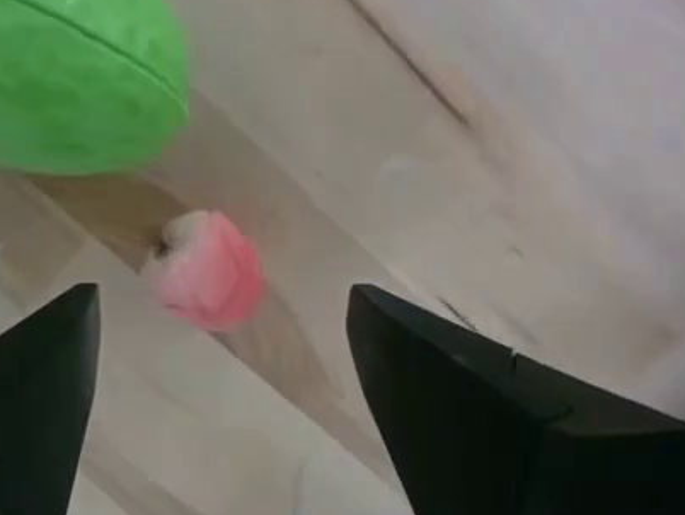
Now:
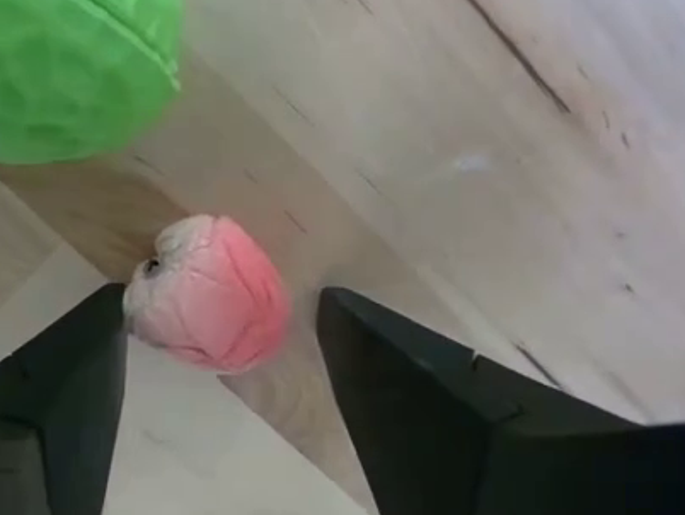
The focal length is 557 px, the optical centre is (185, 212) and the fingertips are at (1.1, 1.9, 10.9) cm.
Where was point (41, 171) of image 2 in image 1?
[74, 180]
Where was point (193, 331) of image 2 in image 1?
[194, 296]
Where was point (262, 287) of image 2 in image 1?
[246, 262]
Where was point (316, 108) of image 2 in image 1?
[284, 125]
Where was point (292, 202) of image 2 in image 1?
[268, 197]
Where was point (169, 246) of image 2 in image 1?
[174, 234]
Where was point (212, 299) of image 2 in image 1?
[208, 272]
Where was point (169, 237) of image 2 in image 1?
[174, 228]
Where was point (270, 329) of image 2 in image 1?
[252, 295]
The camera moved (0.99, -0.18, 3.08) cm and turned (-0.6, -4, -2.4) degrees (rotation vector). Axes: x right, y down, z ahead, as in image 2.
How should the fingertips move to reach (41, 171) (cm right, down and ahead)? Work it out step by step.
In image 1: (74, 180)
Lens distortion: small
With the camera's turn undone = (74, 180) rotated by (0.6, 4, 2.4) degrees = (115, 171)
Parallax in x = 115 − 41 = 74 px
Pixels from centre = 115 − 185 = -70 px
Depth = (focal length × move right − pixels from centre × move ahead) / parallax = (557 × 0.99 − (-70) × 3.08) / 74 = (551.43 − (-215.6)) / 74 = 767.03 / 74 = 10.4 cm
Right of the camera = (x − centre x) × depth / focal length = (41 − 185) × 10.4 / 557 = -2.7 cm
Down from the camera = (y − centre y) × depth / focal length = (171 − 212) × 10.4 / 557 = -0.8 cm
From the fingertips = (right, down, depth) − fingertips = (-2.7, -0.8, 10.4) − (1.1, 1.9, 10.9) = (-3.8, -2.7, -0.5) cm
Would closing now pinch that exact spot? no
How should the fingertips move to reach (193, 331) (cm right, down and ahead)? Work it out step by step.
In image 1: (194, 296)
Lens distortion: small
With the camera's turn undone = (194, 296) rotated by (0.6, 4, 2.4) degrees = (230, 291)
Parallax in y = 291 − 331 = -40 px
Pixels from centre = 291 − 212 = 79 px
Depth = (focal length × move down − pixels from centre × move ahead) / parallax = (557 × (-0.18) − 79 × 3.08) / (-40) = (-100.26 − 243.32) / (-40) = -343.58 / (-40) = 8.6 cm
Right of the camera = (x − centre x) × depth / focal length = (193 − 185) × 8.6 / 557 = 0.1 cm
Down from the camera = (y − centre y) × depth / focal length = (331 − 212) × 8.6 / 557 = 1.8 cm
From the fingertips = (right, down, depth) − fingertips = (0.1, 1.8, 8.6) − (1.1, 1.9, 10.9) = (-1.0, -0.1, -2.3) cm
Would closing now pinch that exact spot? yes
